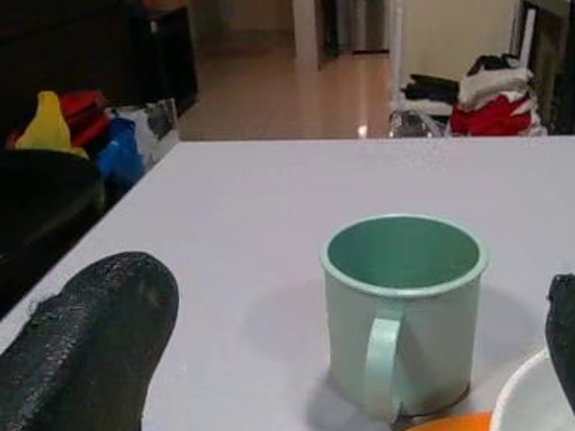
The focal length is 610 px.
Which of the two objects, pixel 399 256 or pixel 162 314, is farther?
pixel 399 256

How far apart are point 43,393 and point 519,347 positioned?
0.337 m

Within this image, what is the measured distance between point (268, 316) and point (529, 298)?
6.77 inches

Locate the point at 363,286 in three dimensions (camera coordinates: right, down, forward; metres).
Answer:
(0.035, 0.033, 0.274)

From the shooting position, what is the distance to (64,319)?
73mm

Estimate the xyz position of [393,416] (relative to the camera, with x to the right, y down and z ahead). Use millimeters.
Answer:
(50, 93, 275)

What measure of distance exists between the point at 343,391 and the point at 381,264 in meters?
0.074

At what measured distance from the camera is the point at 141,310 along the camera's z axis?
8.6 cm

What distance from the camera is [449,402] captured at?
31.0cm

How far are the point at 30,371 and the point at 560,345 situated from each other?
0.252 feet

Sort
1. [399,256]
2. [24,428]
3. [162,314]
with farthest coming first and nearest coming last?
[399,256] → [162,314] → [24,428]

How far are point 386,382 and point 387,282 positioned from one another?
3.55 inches

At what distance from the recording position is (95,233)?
54.2cm

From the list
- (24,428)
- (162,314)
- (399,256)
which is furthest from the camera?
(399,256)

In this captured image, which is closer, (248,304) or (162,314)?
(162,314)

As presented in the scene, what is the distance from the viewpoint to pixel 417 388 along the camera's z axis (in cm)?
29.0

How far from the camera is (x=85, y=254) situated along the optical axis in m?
0.507

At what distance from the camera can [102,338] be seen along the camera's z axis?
7.4cm

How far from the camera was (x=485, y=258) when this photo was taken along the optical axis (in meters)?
0.291

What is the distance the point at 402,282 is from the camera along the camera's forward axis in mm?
340

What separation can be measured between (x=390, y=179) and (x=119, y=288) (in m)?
0.530

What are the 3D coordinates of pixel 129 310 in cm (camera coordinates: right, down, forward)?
(-2.1, 1.3, 8.2)
